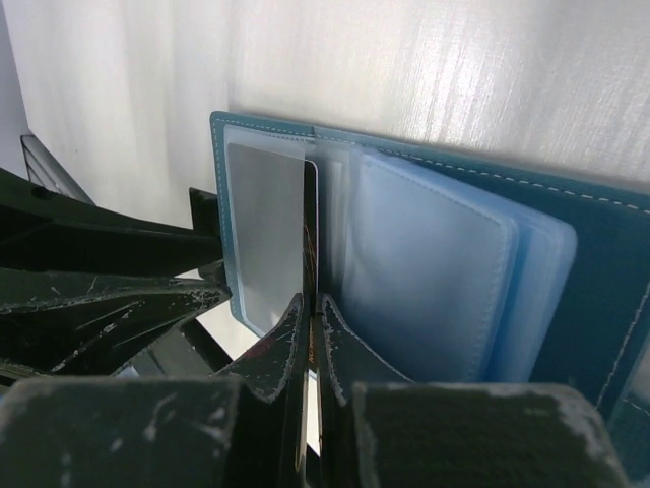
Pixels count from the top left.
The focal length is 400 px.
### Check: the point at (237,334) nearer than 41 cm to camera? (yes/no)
yes

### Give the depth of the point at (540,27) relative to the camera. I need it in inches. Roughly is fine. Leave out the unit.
3

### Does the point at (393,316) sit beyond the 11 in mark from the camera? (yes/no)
no

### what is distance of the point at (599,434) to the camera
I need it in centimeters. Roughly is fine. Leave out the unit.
3

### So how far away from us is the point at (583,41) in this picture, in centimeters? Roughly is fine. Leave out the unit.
8

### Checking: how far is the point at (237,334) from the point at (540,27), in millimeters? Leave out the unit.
192

